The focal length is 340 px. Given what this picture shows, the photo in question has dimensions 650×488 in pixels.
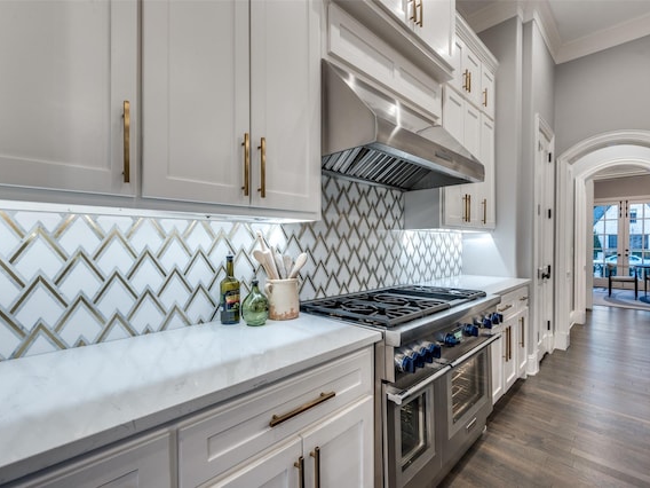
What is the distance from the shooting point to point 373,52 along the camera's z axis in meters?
1.75

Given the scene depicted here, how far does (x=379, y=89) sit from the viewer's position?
1.77m

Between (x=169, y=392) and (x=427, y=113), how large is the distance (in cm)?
209

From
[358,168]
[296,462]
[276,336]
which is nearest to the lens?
[296,462]

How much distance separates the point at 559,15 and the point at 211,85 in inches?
158

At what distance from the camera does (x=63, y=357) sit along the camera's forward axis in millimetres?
1020

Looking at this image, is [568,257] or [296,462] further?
[568,257]

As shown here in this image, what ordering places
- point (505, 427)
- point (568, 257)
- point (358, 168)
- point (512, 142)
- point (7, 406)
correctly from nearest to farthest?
point (7, 406) < point (358, 168) < point (505, 427) < point (512, 142) < point (568, 257)

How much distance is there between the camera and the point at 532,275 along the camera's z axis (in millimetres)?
3179

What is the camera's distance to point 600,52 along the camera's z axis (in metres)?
3.79

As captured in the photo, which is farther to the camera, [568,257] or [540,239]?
[568,257]

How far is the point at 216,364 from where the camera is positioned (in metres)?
0.97

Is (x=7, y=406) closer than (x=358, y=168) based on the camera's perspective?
Yes

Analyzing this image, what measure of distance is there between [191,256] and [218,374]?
0.65m

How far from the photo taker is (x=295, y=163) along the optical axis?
53.8 inches

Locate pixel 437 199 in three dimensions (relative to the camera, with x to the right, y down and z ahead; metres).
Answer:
(0.79, -0.31, 2.37)

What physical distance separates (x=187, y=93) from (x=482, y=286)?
7.83 feet

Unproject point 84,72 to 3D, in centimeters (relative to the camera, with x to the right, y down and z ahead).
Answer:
(-61, -43, 85)

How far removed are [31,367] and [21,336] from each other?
13 centimetres

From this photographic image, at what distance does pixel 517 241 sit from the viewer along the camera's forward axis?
3.16m

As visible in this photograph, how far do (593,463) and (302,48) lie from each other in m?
2.64

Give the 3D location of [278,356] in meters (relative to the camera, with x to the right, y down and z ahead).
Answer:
(-0.14, 0.34, 1.02)

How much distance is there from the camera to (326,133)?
4.98 feet
